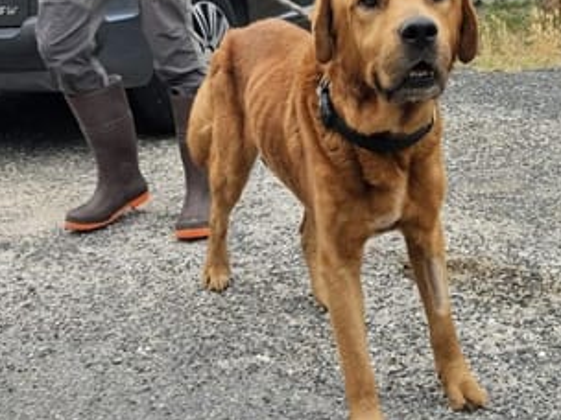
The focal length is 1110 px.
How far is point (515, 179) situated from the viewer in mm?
4720

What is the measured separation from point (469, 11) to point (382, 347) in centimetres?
102

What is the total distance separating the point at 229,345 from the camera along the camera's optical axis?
3.28 metres

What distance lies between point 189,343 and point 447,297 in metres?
0.90

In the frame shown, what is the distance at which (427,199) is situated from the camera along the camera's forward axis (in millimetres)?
2686

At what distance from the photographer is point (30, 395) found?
3.08 meters

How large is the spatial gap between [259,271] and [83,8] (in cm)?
122

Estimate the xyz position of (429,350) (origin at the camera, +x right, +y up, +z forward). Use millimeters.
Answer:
(421, -401, 3125)

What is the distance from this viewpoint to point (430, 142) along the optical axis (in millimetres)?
2662

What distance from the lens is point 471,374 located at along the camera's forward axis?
2802 mm

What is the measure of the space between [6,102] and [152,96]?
5.81 feet

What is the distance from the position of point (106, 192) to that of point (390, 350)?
1.72 metres

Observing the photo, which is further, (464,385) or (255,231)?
(255,231)

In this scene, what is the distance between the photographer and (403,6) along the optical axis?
246cm

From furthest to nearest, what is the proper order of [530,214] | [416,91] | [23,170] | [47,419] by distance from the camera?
[23,170] > [530,214] > [47,419] > [416,91]

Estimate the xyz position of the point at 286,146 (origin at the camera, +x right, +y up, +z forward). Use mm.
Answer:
(19, 171, 2992)

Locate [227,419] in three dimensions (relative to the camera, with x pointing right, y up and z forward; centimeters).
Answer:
(-13, -52, 283)

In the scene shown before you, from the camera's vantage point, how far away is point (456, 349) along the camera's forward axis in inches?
109

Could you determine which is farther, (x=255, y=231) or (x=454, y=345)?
(x=255, y=231)

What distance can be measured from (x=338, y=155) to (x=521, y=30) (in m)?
6.12

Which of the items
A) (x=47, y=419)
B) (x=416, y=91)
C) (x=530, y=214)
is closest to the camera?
(x=416, y=91)

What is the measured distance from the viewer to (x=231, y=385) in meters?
3.01
